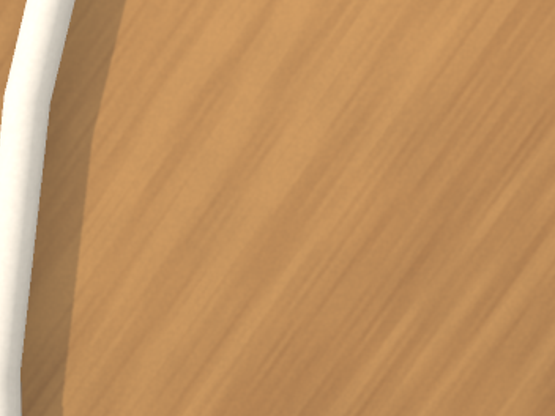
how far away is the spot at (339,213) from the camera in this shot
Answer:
Approx. 14.6 centimeters.
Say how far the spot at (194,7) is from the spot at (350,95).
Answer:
Approx. 2.7 centimeters.
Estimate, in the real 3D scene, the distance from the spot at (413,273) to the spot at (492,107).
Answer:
Approx. 2.8 centimeters.
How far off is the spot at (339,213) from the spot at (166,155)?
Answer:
Approx. 2.8 centimeters.
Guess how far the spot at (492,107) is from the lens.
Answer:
Approx. 14.6 centimeters.
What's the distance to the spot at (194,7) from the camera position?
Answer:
Approx. 14.2 centimeters.
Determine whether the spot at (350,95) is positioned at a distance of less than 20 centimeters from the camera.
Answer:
Yes.
